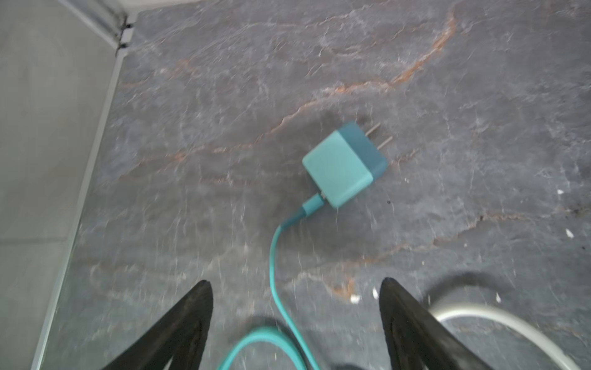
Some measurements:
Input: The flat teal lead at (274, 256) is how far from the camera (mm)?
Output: Roughly 165 mm from the viewpoint.
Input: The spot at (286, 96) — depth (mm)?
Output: I'd say 189 mm.
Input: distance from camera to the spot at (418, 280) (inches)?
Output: The camera is 5.6 in from the spot at (418, 280).
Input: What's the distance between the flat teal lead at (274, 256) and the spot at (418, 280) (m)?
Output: It comes to 0.103 m.
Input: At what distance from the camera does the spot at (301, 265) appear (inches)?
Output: I'd say 6.4 in.
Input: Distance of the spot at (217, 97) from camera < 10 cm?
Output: No
